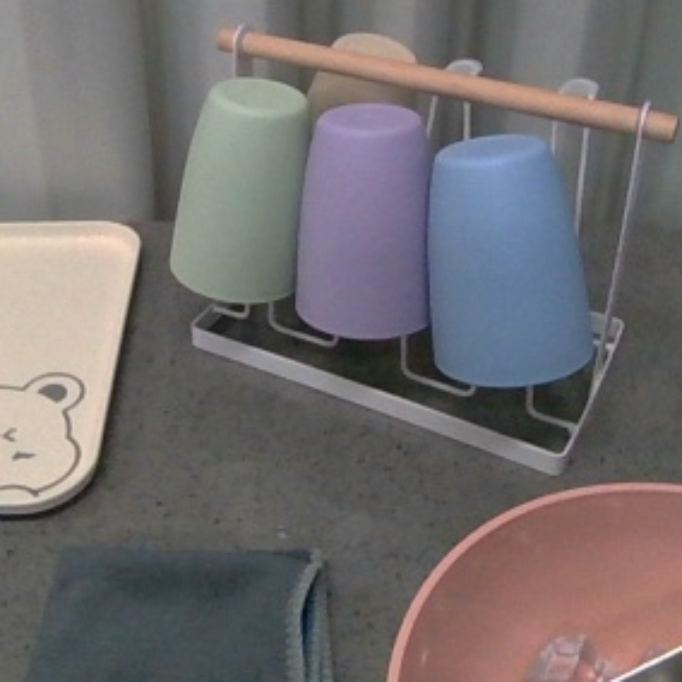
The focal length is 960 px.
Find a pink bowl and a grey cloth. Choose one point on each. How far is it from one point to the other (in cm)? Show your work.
Pink bowl: at (596, 627), depth: about 35.7 cm
Grey cloth: at (169, 671), depth: about 38.8 cm
Difference in the image plane: about 16.7 cm
Depth difference = 38.8 - 35.7 = 3.1 cm
Total distance = sqrt(difference in the image plane^2 + depth difference^2) = sqrt(16.7^2 + 3.1^2) = 17.0 cm
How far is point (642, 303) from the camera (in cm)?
63.1
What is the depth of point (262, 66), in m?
0.612
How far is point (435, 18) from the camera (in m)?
0.660
